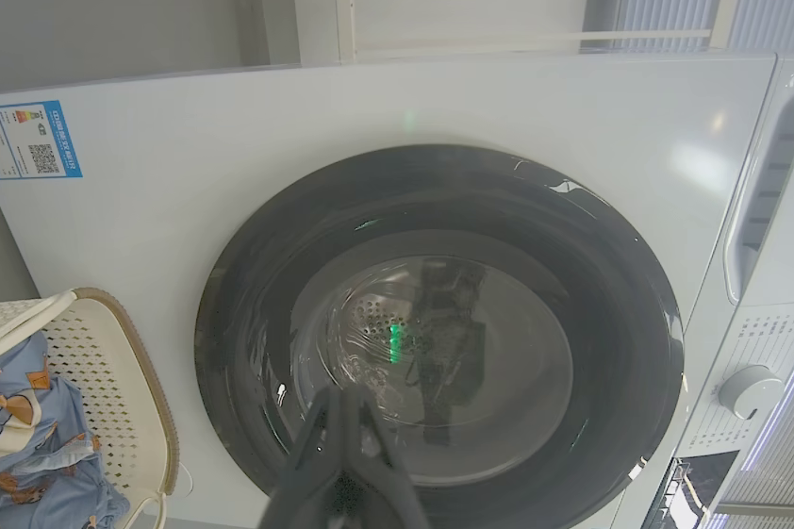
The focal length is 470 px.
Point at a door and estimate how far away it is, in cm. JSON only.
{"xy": [242, 345], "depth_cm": 45.5}
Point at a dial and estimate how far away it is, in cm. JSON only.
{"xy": [751, 390], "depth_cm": 42.1}
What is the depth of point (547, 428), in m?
0.491
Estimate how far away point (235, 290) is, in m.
0.422
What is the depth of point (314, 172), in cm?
36.3
